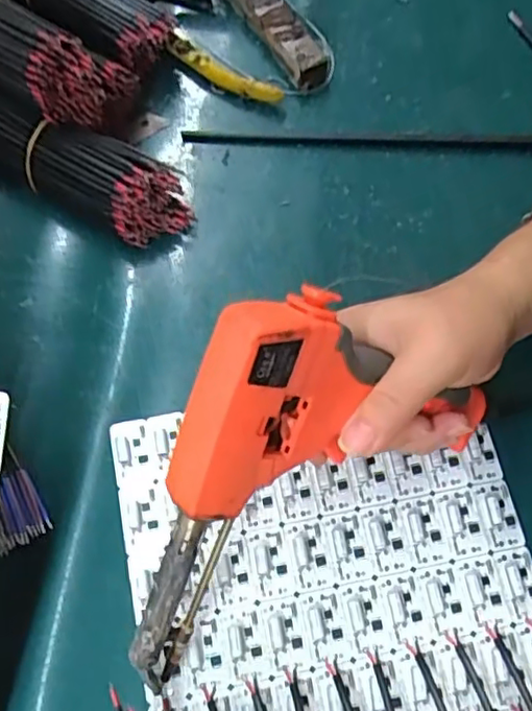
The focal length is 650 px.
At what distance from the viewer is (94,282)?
382mm

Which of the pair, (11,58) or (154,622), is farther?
(11,58)

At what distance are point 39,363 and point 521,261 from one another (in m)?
0.253

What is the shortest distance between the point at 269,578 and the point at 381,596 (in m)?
0.056

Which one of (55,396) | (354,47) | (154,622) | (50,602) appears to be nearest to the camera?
(154,622)

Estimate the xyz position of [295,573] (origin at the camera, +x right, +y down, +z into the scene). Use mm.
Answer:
(15, 111, 316)

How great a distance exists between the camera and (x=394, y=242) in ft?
1.300

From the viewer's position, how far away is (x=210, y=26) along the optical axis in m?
0.458

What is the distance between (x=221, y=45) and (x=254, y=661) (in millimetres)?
378

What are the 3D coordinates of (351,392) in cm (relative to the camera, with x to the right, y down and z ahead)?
(3.5, 1.7, 26.6)

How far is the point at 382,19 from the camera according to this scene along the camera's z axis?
467 millimetres

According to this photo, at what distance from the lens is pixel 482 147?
1.388 ft

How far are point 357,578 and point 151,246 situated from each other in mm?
222

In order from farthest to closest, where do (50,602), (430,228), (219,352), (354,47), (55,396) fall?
1. (354,47)
2. (430,228)
3. (55,396)
4. (50,602)
5. (219,352)

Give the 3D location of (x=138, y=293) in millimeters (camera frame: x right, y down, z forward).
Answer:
(-71, -31, 371)

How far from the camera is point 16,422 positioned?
346 millimetres

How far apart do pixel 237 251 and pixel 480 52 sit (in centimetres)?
22.4

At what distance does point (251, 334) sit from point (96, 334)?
0.167m

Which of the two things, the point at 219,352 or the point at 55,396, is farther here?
the point at 55,396

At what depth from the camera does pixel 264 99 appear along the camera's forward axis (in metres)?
0.430

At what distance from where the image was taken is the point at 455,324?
0.891ft

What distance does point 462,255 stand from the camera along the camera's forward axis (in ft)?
1.317

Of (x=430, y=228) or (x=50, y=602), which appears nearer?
(x=50, y=602)
